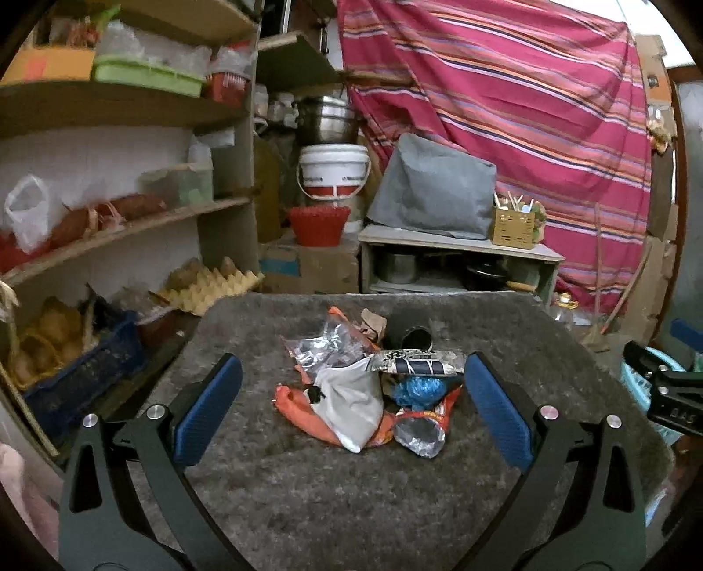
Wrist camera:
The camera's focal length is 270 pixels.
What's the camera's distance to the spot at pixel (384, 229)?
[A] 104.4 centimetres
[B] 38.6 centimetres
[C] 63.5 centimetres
A

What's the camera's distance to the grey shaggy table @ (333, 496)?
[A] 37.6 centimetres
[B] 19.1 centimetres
B

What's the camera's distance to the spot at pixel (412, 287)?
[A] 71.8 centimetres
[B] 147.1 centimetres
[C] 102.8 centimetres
C

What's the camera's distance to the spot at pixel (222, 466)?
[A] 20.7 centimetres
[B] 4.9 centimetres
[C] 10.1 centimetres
A

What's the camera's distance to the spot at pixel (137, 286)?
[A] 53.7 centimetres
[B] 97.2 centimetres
A

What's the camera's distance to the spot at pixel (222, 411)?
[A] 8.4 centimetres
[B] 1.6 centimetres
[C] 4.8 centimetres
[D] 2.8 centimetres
A

